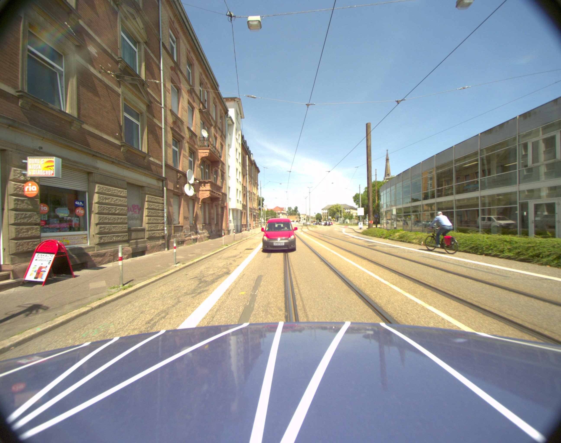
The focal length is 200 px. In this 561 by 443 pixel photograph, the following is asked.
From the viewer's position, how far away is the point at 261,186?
54.0 m

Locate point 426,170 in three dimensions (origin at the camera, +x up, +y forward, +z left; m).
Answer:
(5.01, 18.62, -13.71)

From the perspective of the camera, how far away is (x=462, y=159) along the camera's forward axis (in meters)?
15.4

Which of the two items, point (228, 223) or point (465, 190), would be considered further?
point (228, 223)

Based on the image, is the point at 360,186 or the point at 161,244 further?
the point at 360,186

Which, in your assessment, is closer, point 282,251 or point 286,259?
point 286,259

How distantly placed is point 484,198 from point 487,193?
1.14 metres

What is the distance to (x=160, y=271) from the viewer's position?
6.97 meters

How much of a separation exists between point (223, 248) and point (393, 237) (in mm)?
12796

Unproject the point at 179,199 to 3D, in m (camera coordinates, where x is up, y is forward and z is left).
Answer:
(1.62, 12.95, 6.72)

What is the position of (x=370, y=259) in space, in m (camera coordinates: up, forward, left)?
(-1.48, 8.20, -3.68)

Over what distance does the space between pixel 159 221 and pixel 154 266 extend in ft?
12.1

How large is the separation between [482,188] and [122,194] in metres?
20.6

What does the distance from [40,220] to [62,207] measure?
1.14 meters

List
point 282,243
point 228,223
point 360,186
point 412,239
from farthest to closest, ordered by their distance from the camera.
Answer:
1. point 360,186
2. point 228,223
3. point 412,239
4. point 282,243

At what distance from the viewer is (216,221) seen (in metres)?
20.3

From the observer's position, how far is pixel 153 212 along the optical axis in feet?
33.1

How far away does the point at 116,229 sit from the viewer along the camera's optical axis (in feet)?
25.7

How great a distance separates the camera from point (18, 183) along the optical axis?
16.2ft

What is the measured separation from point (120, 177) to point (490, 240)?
618 inches

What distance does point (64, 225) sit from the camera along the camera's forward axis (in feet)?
24.6

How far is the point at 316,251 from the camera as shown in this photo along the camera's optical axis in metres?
10.7

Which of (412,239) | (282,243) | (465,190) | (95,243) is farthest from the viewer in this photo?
(465,190)
